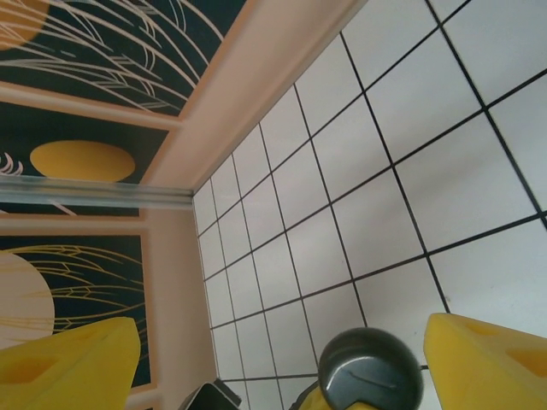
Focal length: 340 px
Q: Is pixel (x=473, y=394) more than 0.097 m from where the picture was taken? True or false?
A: false
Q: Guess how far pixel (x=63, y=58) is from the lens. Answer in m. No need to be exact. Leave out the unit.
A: 0.43
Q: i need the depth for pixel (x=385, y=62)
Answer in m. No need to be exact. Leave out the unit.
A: 0.37
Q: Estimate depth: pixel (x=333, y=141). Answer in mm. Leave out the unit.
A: 435
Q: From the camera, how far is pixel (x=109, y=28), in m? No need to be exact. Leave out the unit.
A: 0.40
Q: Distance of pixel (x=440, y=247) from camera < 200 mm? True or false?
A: false
